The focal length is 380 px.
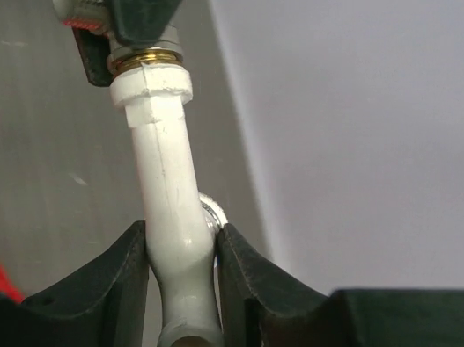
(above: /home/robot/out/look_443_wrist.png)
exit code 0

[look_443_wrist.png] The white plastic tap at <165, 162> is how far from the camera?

~11.6 centimeters

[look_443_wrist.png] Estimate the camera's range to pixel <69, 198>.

~45.7 centimeters

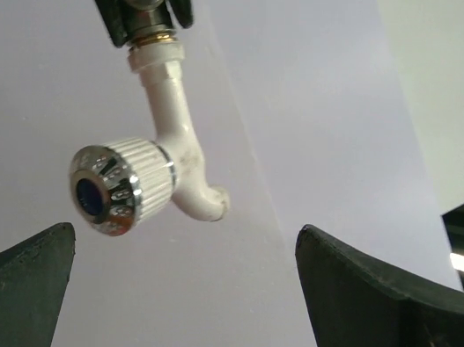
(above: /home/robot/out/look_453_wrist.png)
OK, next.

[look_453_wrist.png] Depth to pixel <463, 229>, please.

~228.6 centimeters

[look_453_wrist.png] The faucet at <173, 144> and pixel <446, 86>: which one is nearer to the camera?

the faucet at <173, 144>

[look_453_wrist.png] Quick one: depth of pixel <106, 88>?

~62.1 centimeters

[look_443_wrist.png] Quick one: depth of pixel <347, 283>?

~64.1 centimeters

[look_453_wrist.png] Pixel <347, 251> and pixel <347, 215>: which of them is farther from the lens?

pixel <347, 215>

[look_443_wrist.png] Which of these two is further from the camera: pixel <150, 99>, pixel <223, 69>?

pixel <223, 69>

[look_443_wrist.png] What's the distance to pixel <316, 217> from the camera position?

~67.0 centimeters

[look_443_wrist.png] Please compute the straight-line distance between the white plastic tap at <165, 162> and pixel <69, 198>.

~38.8 centimeters

